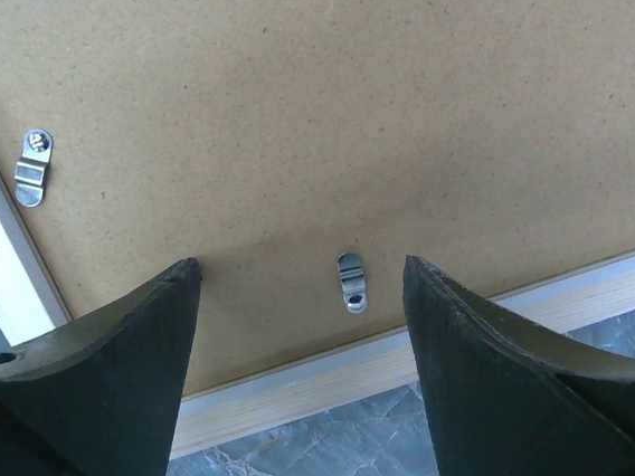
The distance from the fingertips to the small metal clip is 20 millimeters.
